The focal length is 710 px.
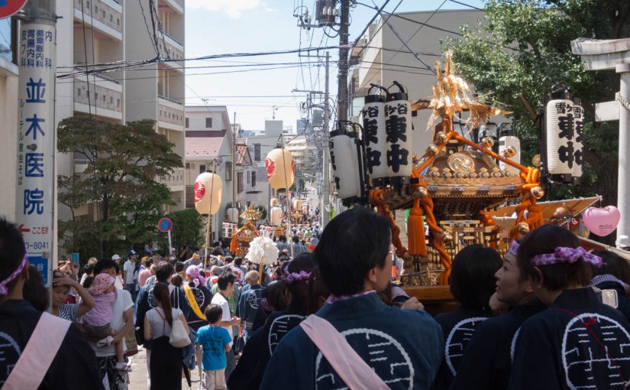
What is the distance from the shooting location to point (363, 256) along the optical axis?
2.62 m

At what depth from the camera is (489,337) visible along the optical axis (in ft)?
10.9

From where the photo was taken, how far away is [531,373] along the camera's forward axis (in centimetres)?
304

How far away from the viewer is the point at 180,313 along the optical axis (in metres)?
8.42

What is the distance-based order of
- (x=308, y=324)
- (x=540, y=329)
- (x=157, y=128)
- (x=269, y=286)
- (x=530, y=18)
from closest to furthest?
1. (x=308, y=324)
2. (x=540, y=329)
3. (x=269, y=286)
4. (x=530, y=18)
5. (x=157, y=128)

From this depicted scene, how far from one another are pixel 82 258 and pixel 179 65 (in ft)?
48.8

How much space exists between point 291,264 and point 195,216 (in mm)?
29008

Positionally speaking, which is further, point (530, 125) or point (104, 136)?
point (104, 136)

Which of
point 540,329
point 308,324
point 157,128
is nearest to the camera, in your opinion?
point 308,324

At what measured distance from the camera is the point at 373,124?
8875 millimetres

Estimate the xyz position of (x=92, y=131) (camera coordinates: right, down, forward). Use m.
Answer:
(-7.23, -2.05, 22.95)

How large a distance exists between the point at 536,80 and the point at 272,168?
392 inches

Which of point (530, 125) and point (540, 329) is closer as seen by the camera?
point (540, 329)

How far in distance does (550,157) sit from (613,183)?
7.73 meters

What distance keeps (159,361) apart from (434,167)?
412 centimetres

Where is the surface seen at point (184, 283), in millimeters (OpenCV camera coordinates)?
(-2157, 1457, 11656)

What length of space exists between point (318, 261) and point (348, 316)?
245mm

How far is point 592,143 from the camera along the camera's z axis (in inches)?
586

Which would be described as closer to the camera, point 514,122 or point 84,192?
point 514,122

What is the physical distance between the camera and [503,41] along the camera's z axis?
50.8 ft

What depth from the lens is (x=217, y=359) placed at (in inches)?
362

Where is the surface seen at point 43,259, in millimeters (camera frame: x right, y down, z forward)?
(-2448, 583, 6371)

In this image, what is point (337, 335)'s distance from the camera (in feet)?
8.35
